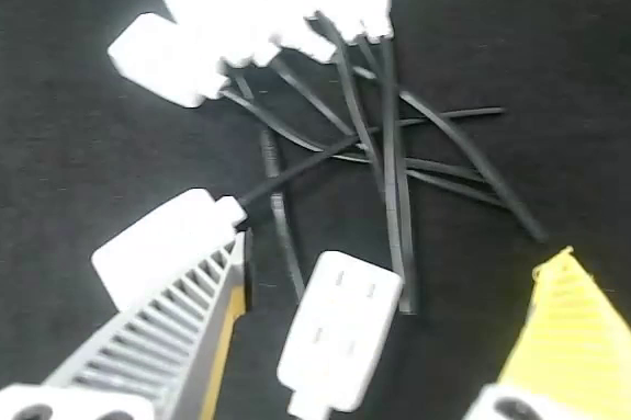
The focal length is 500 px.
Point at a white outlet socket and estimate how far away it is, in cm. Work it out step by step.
Location: (338, 341)
Edge pixels: (291, 324), (380, 358)
Size in the image = sqrt((380 - 291)^2 + (358 - 324)^2) = 95 px
Real size: about 3.2 cm
Distance from the camera = focal length * real size / size in the image = 500 * 3.2 / 95 = 16.8 cm
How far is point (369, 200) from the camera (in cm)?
21.8
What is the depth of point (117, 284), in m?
0.188
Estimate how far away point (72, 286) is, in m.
0.209
